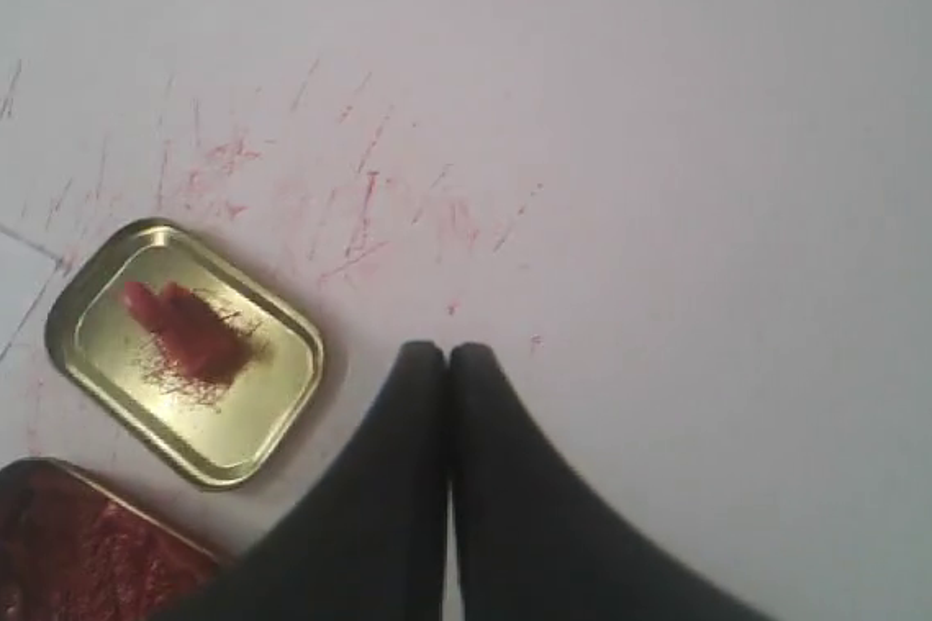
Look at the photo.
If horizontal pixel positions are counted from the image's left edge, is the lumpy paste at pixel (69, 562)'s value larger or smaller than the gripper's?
smaller
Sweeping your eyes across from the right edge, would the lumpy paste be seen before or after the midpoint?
after
